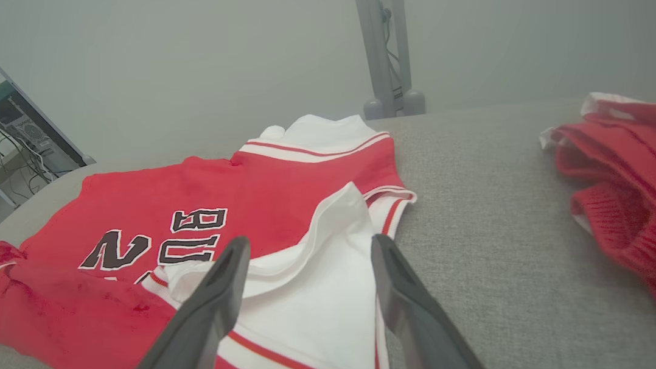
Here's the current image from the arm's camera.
1. Let me know whether the point @ column 311, row 279 is farther from the camera than 7 cm.
Yes
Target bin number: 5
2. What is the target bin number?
5
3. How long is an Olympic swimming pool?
An Olympic swimming pool is 50 metres long.
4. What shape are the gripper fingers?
Long and tapered
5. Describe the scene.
A red and white garment with black lettering lies crumpled on a grey surface, between two dark gripper fingers. More bunched red fabric sits at the right edge. Behind the surface are a plain pale wall and a grey upright post, with some cables at the far left.
6. Quick check: how far is the point at column 412, row 229 from the point @ column 311, row 279 in centimetres? Digits only.
7.1
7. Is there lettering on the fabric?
Yes, there are black characters with white outlines on it.
8. the point at column 619, row 330 vs the point at column 439, row 261, which is further away
point at column 439, row 261
